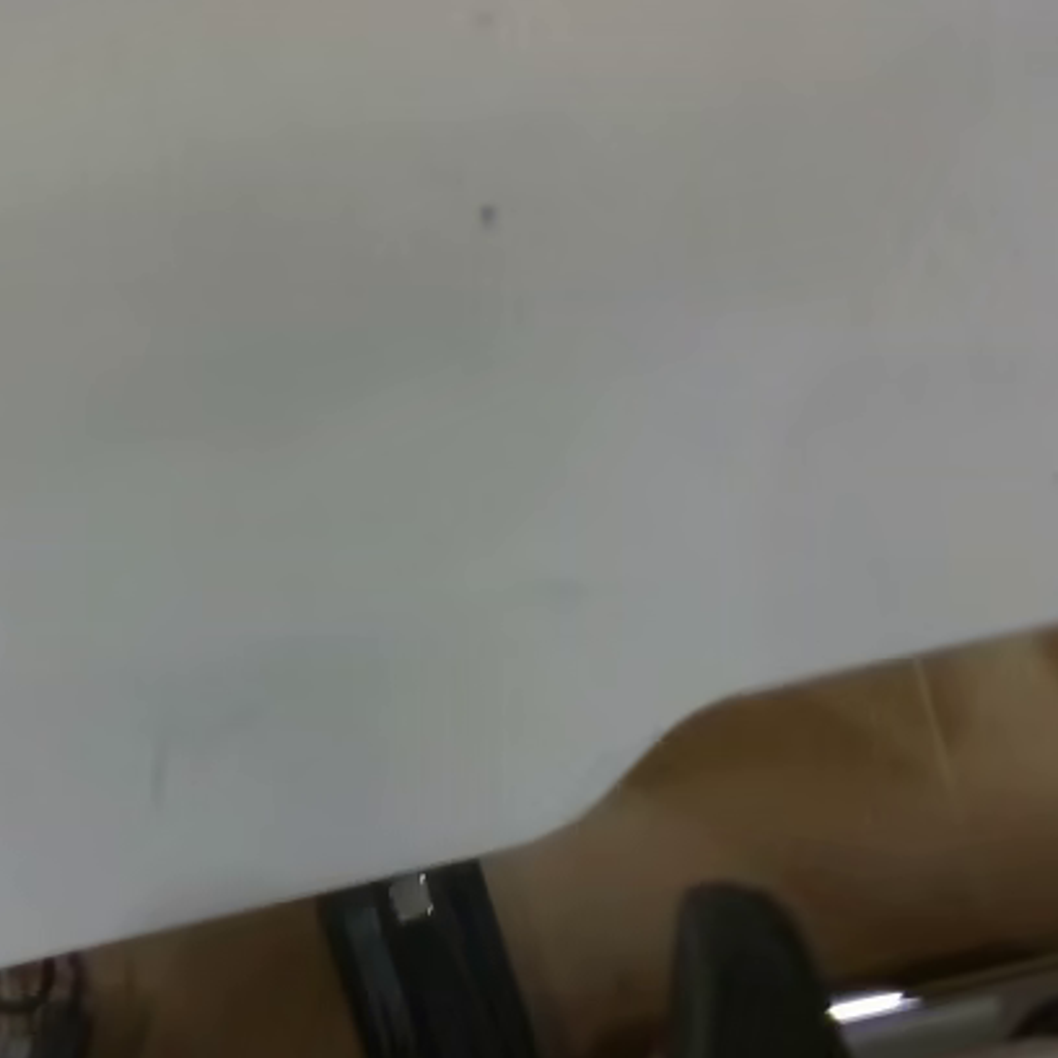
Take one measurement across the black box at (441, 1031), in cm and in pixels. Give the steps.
Real size ≈ 12.9 cm
Opposite edges: (367, 1055), (525, 1006)
Size in the image = √((525 - 367)² + (1055 - 1006)²) = 165 px
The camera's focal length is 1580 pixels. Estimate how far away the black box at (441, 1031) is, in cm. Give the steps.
Depth = focal length × real size / size in the image = 1580 × 12.9 / 165 = 123.5 cm
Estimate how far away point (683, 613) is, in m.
0.406
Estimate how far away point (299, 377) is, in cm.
41.3
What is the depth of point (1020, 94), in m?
0.421
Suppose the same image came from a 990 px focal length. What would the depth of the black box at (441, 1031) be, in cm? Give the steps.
Depth = focal length × real size / size in the image = 990 × 12.9 / 165 = 77.4 cm
